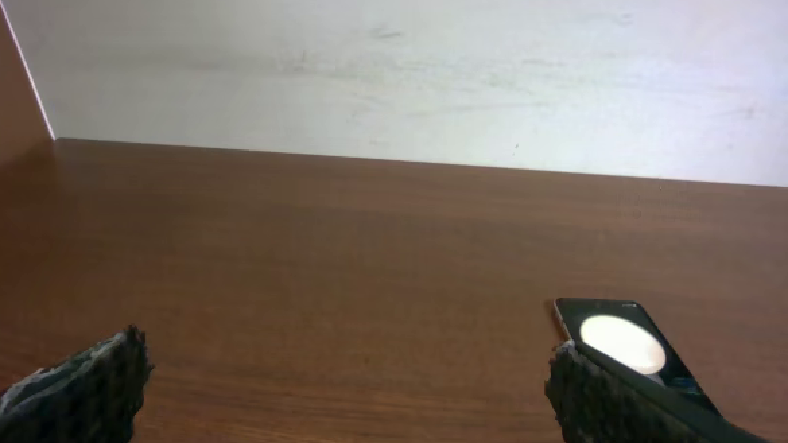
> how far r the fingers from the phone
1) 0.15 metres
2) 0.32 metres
2
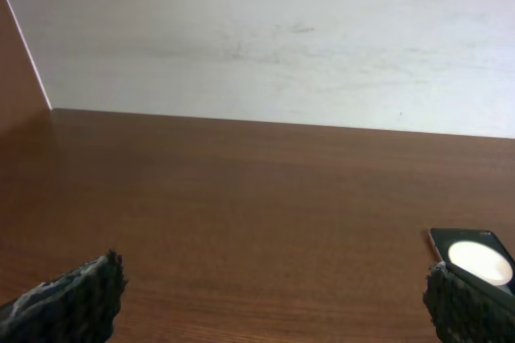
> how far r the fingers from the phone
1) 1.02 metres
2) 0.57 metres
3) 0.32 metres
3
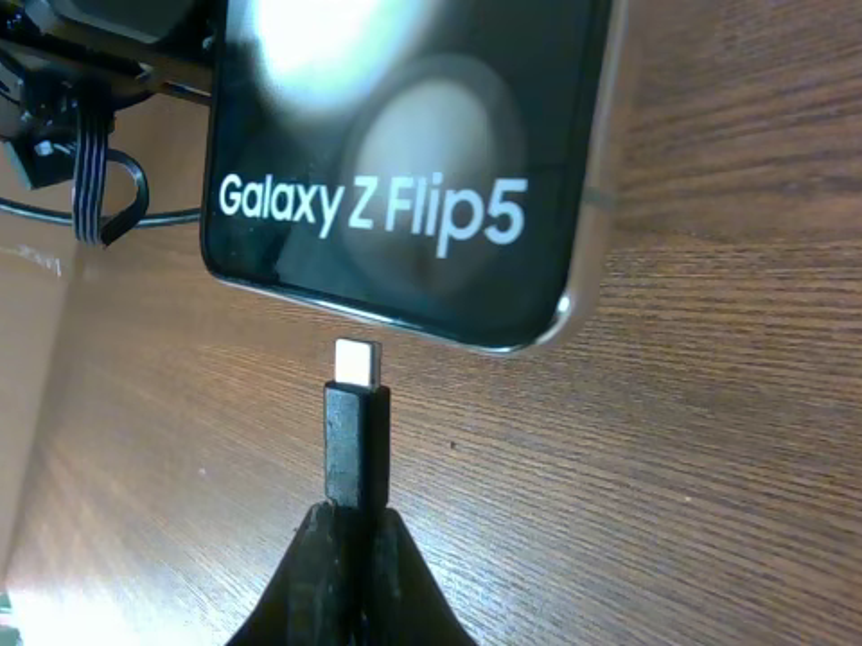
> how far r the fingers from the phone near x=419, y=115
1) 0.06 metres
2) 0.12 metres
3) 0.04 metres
1
